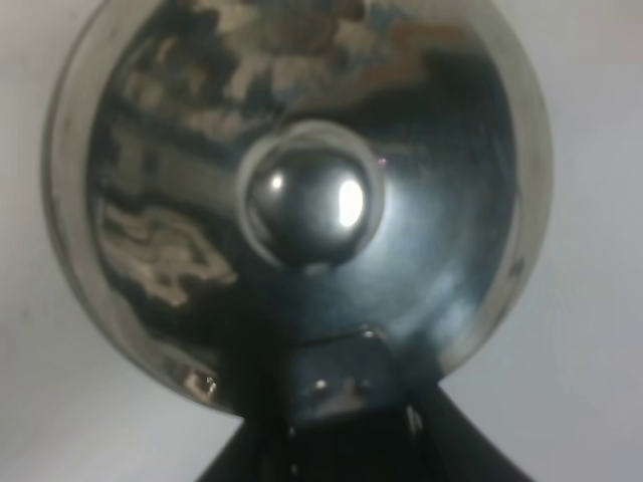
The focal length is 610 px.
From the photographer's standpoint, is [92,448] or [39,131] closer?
[39,131]

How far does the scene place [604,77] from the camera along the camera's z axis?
274mm

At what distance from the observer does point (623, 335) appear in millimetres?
280

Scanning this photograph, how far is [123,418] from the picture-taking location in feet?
0.774

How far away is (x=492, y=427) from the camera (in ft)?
1.021

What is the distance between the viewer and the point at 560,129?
281 millimetres

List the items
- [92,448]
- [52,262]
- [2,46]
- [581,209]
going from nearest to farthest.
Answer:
[2,46]
[52,262]
[92,448]
[581,209]

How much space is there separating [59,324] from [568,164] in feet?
0.727

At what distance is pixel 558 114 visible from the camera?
28.1 cm

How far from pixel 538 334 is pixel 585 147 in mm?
91

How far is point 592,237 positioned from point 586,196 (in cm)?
1.9

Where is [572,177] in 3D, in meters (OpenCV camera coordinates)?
(0.113, -0.030, 0.281)

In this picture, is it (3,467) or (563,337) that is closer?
(3,467)

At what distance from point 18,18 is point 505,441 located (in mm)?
277

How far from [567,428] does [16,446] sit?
0.237m

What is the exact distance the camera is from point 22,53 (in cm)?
14.9

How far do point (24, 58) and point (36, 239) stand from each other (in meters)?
0.051

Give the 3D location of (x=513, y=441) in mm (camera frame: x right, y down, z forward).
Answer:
(95, 99, 308)

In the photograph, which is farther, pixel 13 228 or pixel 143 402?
pixel 143 402

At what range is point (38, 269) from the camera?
0.588 feet

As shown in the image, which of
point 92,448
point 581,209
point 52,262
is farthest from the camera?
point 581,209

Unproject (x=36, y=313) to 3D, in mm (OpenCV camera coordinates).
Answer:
(-86, 22, 186)

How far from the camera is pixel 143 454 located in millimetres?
252
